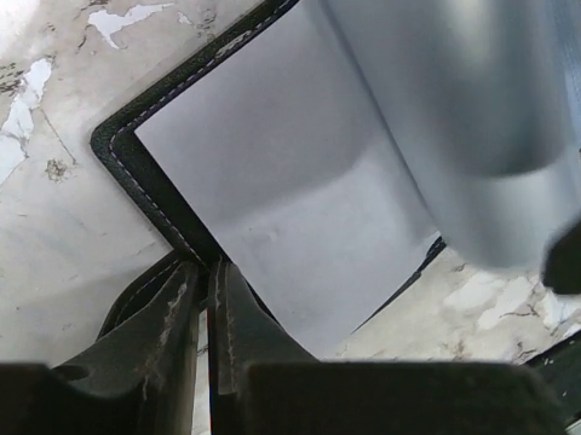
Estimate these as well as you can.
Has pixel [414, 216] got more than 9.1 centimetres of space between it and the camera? Yes.
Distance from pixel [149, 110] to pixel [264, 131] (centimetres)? 3.3
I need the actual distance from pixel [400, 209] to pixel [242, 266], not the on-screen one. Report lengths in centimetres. 5.5
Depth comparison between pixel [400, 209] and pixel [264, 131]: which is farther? pixel [400, 209]
